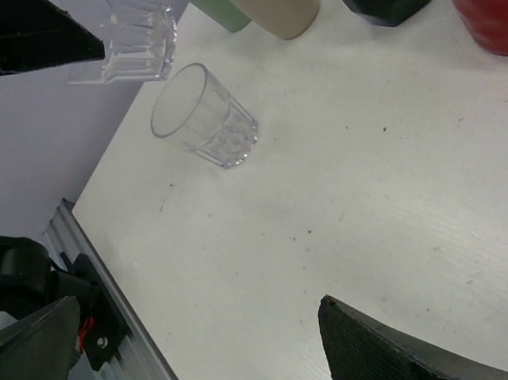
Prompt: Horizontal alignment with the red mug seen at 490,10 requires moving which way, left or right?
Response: right

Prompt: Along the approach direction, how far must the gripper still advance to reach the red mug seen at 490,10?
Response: about 0.183 m

